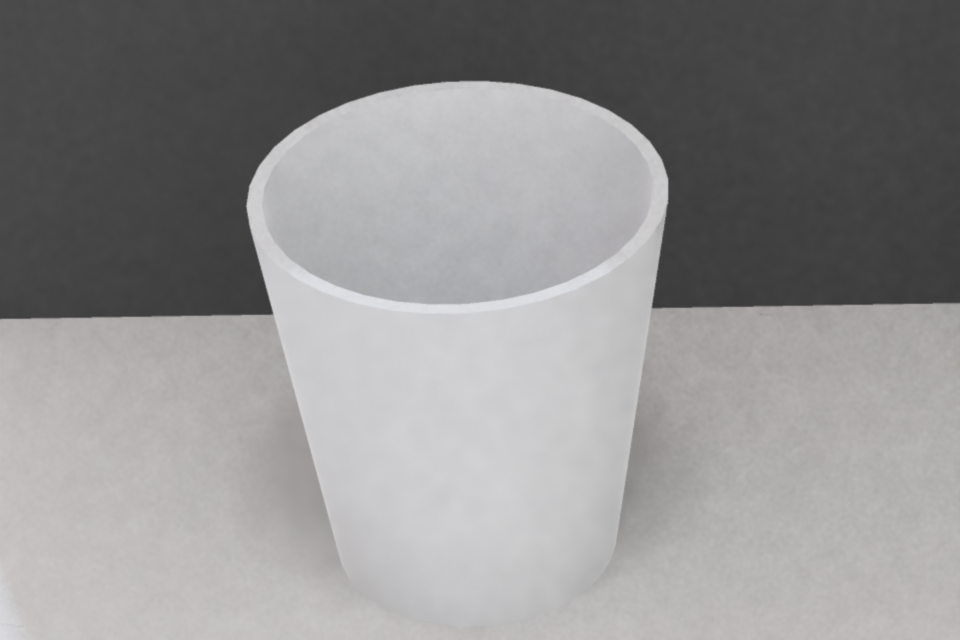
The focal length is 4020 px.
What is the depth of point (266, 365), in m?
0.902
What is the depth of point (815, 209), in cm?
89.6
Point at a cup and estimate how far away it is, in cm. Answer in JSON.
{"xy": [474, 397], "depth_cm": 77.8}
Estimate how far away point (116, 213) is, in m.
0.903
